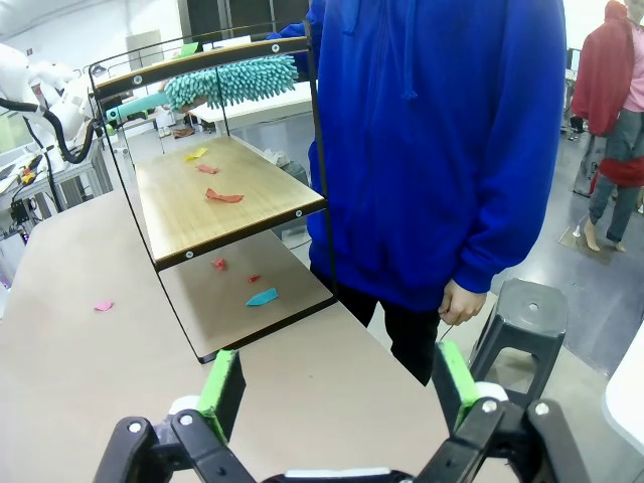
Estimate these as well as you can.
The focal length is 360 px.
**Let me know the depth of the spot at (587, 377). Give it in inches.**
About 43.7 in.

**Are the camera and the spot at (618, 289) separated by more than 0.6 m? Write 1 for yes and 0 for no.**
1

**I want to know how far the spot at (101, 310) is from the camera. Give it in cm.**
It's about 53.2 cm away.

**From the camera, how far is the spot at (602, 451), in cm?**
84.9 cm, roughly.

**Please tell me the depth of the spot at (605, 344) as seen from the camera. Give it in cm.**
Maybe 121.3 cm.

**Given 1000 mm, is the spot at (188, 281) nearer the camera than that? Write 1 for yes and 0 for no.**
1

